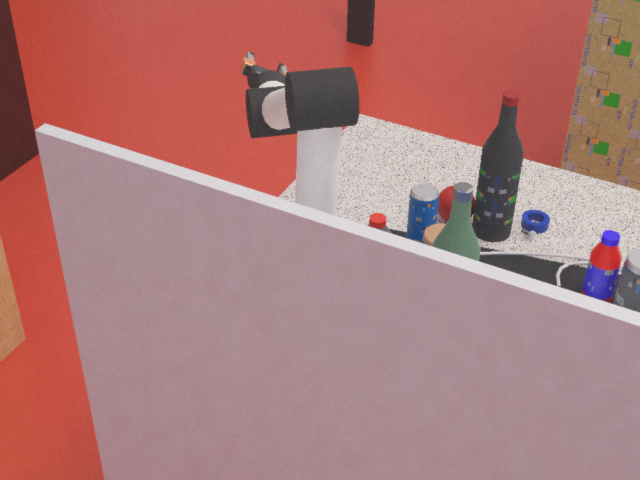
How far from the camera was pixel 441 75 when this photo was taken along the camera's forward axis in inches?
149.92

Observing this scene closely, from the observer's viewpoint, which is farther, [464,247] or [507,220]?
[507,220]

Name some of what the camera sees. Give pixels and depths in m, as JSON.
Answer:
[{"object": "can", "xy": [421, 210], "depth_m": 1.748}]

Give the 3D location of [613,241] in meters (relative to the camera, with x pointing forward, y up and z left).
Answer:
(1.636, -0.003, -0.496)

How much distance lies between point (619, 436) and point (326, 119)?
0.582 metres

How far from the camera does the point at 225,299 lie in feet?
4.132

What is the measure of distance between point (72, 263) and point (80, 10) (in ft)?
10.256

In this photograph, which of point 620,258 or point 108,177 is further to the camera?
point 620,258

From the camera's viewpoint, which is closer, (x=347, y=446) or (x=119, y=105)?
(x=347, y=446)

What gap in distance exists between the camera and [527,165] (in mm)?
2064

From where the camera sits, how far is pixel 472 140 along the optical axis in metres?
3.432

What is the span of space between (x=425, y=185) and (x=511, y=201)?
17.1 centimetres

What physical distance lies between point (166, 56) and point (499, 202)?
2.416 m

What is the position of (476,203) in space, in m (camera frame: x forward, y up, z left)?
(1.833, 0.069, -0.296)

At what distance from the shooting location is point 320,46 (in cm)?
399.4

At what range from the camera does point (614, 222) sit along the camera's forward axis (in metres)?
1.907

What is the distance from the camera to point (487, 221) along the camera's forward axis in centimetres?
182.7

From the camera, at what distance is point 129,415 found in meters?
1.533
